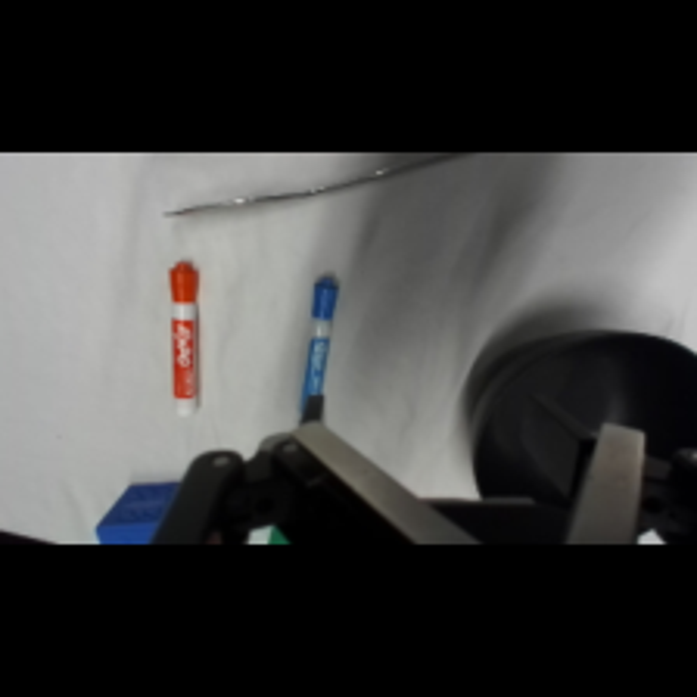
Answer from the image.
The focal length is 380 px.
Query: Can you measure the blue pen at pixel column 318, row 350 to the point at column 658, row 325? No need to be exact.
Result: roughly 278 millimetres
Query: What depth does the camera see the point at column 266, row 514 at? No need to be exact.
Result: It's roughly 102 millimetres from the lens.
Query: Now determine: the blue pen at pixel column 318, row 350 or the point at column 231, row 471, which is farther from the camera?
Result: The blue pen at pixel column 318, row 350 is the more distant one.
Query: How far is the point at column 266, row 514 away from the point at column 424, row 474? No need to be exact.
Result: ~279 millimetres
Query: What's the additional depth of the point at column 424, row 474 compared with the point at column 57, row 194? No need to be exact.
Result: About 86 millimetres.
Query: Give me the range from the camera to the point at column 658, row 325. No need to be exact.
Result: The point at column 658, row 325 sits about 309 millimetres away.
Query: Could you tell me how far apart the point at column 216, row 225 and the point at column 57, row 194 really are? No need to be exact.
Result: 113 millimetres
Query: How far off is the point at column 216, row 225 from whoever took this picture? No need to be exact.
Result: Close to 277 millimetres.
